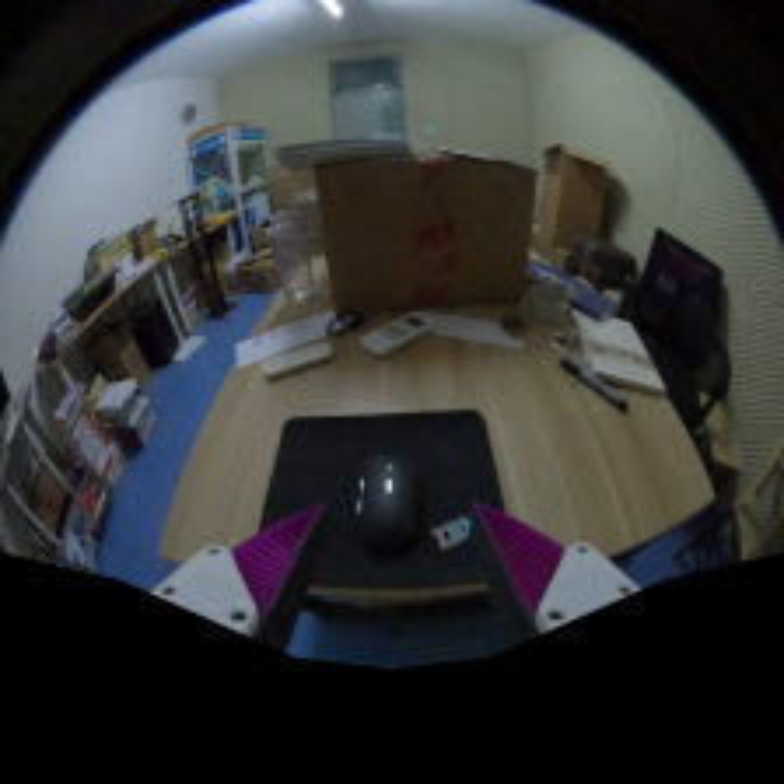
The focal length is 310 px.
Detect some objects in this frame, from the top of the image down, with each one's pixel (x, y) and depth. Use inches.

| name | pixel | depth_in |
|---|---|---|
| cardboard box | [575, 180] | 53.7 |
| cardboard box | [285, 187] | 95.2 |
| cardboard box | [446, 232] | 19.3 |
| clear plastic bottle | [288, 239] | 21.4 |
| cardboard box | [554, 257] | 70.6 |
| cardboard box | [257, 274] | 91.7 |
| white remote control | [404, 330] | 20.2 |
| white paper sheet | [309, 330] | 22.2 |
| white paper sheet | [481, 330] | 21.1 |
| open notebook | [614, 351] | 17.9 |
| white remote control | [309, 355] | 19.2 |
| black marker pen | [579, 372] | 16.7 |
| black mouse pad | [320, 460] | 13.5 |
| black computer mouse | [386, 505] | 10.3 |

